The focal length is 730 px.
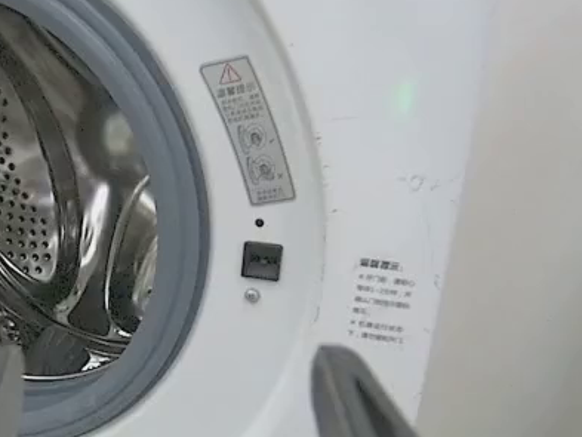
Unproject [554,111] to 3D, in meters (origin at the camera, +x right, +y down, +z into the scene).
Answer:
(0.279, -0.111, 0.875)

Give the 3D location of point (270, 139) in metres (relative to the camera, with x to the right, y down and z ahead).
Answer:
(-0.012, -0.042, 0.407)

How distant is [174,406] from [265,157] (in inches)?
6.69

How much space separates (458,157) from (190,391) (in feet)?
0.685

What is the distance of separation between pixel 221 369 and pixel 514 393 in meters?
0.612

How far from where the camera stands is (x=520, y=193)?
899 mm

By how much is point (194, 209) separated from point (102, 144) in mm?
421

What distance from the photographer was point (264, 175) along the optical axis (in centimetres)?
41.2

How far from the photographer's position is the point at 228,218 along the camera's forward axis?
16.58 inches

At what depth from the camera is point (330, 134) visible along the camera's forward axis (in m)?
0.383

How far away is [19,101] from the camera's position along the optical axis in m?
0.810

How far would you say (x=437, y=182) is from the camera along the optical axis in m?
0.383

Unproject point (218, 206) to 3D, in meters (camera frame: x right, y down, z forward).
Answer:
(-0.041, -0.007, 0.420)

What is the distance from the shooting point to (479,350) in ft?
3.098

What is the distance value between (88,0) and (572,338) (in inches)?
28.86

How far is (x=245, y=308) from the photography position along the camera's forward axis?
433 millimetres

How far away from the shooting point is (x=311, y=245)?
412 millimetres
